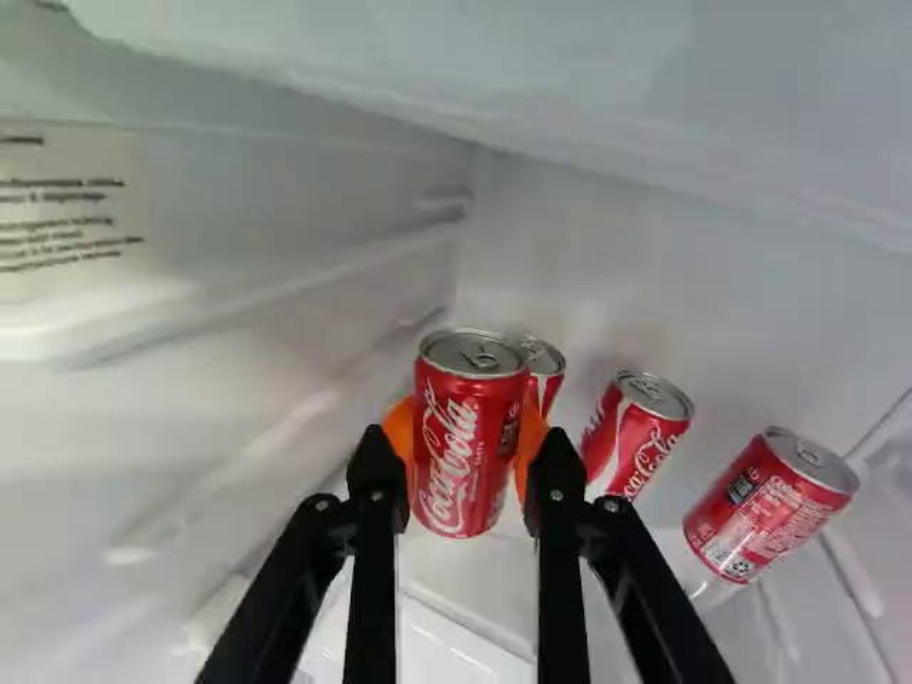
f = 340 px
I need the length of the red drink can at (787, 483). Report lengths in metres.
0.109 meters
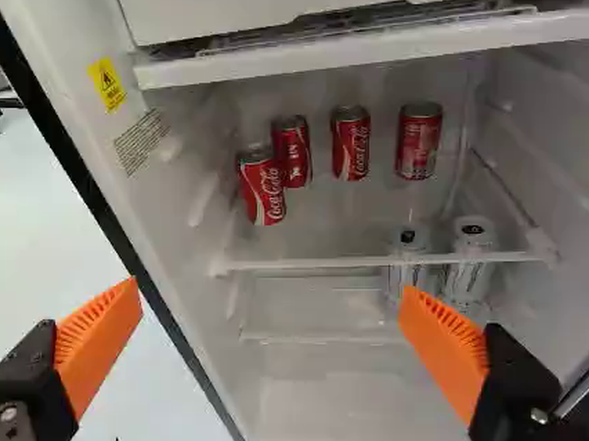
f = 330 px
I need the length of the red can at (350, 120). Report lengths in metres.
0.111 meters
